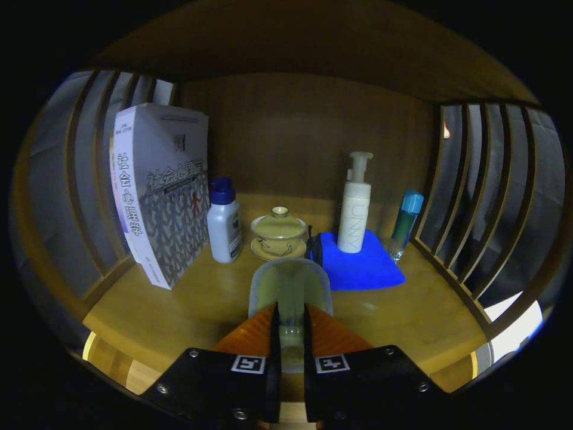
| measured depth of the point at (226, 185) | 236 millimetres |
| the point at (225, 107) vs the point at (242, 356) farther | the point at (225, 107) |
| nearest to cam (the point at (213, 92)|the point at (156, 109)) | the point at (156, 109) |
